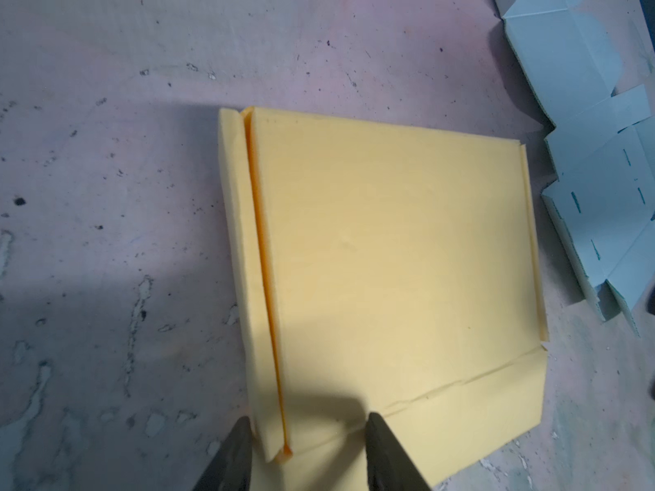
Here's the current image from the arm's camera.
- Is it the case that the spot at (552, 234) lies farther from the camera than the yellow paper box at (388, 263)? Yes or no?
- Yes
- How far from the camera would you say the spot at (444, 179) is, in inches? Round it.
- 5 in
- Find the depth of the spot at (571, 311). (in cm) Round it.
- 25 cm
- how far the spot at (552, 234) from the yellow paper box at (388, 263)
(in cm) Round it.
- 22 cm
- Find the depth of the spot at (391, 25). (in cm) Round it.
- 21 cm
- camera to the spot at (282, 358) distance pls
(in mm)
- 82 mm
